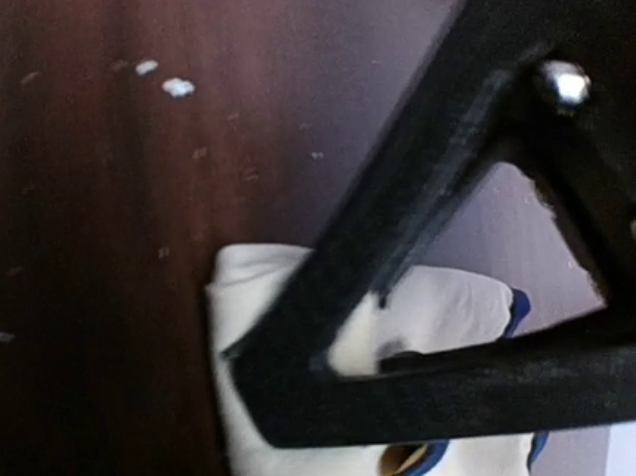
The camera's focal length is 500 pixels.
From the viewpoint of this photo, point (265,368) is 7.2 centimetres away.
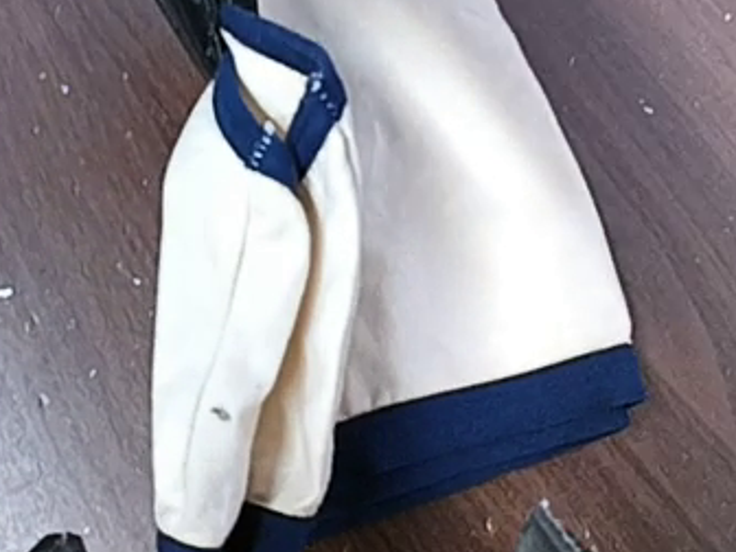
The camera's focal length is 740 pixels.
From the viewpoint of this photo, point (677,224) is 20.8 centimetres away.
